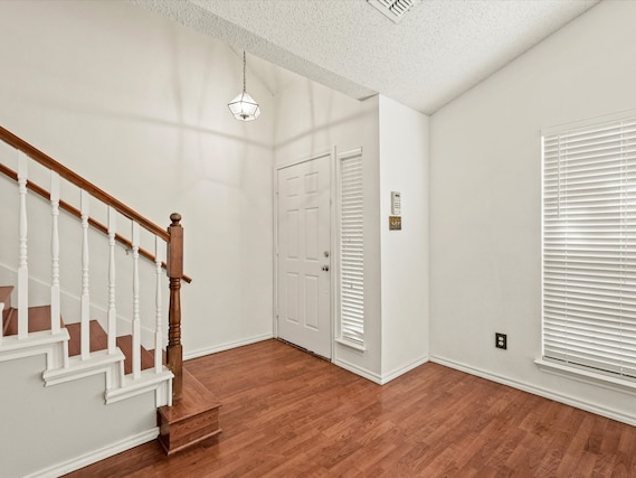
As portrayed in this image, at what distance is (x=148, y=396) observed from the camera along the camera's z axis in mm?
2117

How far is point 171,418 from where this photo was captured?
2017mm

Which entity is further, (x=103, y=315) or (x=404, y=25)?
(x=103, y=315)

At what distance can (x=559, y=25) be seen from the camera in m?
2.62

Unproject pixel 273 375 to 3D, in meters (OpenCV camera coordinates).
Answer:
(-0.42, 1.26, 3.12)

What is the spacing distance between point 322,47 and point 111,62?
2.05 meters

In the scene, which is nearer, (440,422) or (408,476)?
(408,476)

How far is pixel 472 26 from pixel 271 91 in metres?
2.39

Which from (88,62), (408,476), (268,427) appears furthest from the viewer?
(88,62)

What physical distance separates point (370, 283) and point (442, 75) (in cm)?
188

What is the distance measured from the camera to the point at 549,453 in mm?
2054

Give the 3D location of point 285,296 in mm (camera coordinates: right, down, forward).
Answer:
(-397, 690, 4073)

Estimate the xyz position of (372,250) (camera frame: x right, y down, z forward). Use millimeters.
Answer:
(489, 100, 3045)

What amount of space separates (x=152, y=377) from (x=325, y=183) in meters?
2.32

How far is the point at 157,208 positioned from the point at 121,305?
3.16ft

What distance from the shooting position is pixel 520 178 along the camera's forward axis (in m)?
2.84

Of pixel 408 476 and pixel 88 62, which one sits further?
pixel 88 62

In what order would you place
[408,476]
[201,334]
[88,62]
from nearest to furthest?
[408,476]
[88,62]
[201,334]

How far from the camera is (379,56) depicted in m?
2.55

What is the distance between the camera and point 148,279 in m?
3.23

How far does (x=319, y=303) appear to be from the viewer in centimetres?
361

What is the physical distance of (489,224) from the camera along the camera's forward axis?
3036 mm

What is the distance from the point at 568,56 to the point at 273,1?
7.41 ft
